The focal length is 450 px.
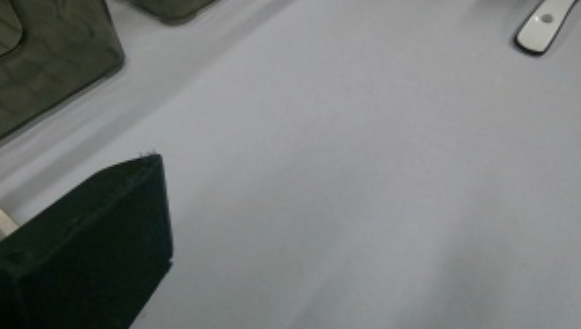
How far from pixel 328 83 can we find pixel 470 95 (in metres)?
0.07

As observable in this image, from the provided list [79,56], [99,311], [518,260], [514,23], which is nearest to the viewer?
[99,311]

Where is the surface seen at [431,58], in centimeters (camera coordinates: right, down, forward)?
(7.0, -5.3, 21.3)

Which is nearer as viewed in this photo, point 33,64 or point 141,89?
point 33,64

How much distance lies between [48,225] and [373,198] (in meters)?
0.12

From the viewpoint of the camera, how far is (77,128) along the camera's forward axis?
192mm

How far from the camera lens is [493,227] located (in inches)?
6.20

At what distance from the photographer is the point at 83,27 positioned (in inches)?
7.33

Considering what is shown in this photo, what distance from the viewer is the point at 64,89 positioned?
194 millimetres

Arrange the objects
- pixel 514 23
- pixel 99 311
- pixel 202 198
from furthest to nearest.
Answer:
pixel 514 23, pixel 202 198, pixel 99 311

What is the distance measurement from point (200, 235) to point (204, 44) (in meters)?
0.10

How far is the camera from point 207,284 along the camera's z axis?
150mm

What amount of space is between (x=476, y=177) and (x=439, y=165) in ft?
0.05

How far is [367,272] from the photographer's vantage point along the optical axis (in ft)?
0.49

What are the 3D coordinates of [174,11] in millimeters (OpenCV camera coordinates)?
(-56, -75, 223)

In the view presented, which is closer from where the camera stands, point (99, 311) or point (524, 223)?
point (99, 311)

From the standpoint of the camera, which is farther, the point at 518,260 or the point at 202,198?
the point at 202,198

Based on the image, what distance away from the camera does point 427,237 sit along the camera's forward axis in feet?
0.51

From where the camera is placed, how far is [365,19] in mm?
233

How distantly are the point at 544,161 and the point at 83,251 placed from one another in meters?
0.17

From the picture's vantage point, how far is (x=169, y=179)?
0.572 feet

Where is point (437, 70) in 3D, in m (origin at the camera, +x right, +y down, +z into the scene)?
(0.071, -0.045, 0.208)

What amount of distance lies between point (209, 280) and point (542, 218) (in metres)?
0.12
